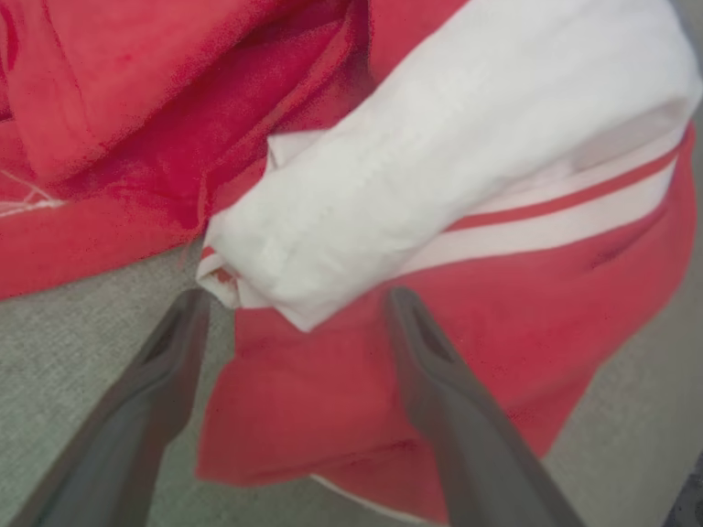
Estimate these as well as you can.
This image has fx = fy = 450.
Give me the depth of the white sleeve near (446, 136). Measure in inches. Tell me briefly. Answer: 4.0 inches or so.
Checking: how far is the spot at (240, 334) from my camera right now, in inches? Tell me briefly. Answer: Somewhere near 4.6 inches.
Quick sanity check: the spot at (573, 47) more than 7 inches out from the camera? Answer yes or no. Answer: no
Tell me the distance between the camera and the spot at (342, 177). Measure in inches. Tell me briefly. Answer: 4.0 inches.
